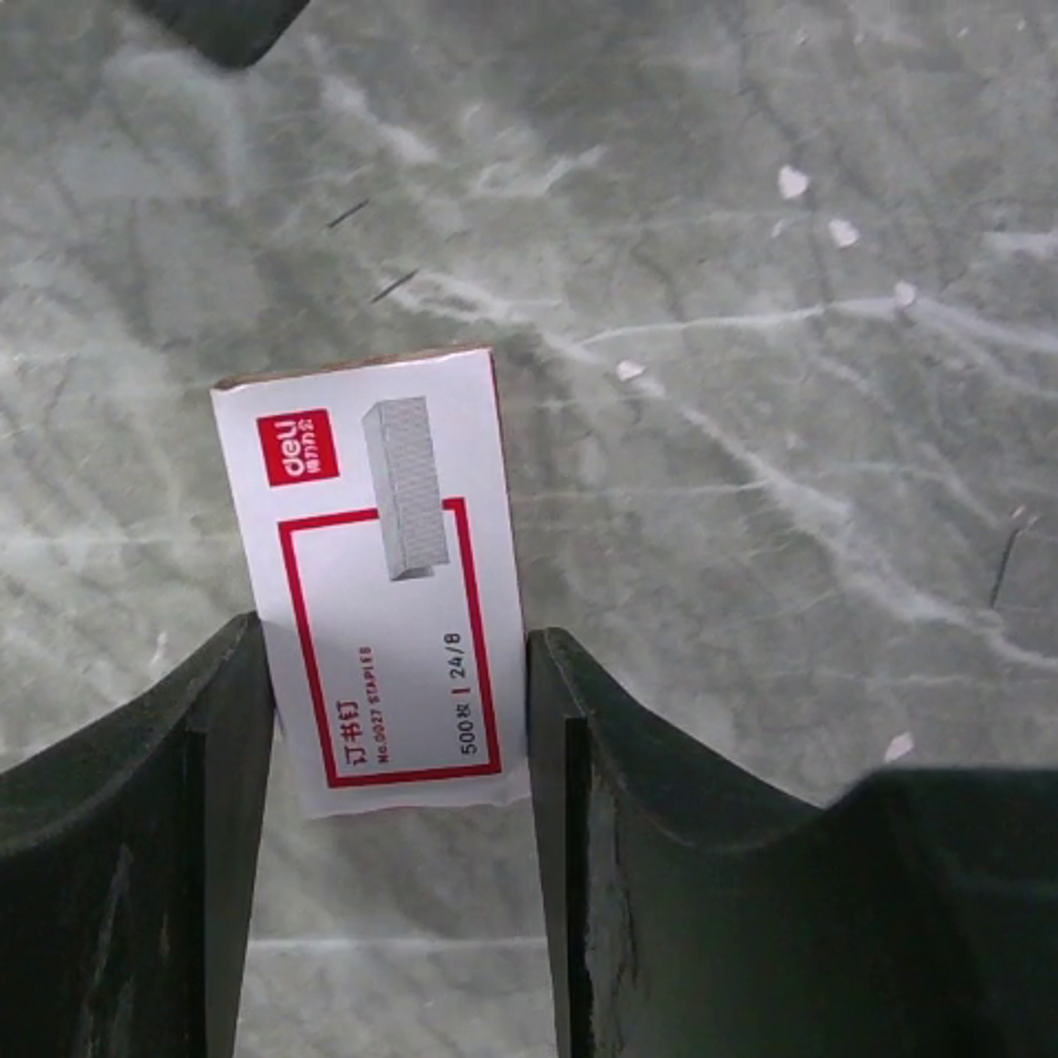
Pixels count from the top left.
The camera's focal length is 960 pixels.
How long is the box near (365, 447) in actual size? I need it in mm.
67mm.

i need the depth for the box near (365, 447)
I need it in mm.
I'd estimate 133mm.

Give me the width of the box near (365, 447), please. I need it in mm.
It's about 38mm across.

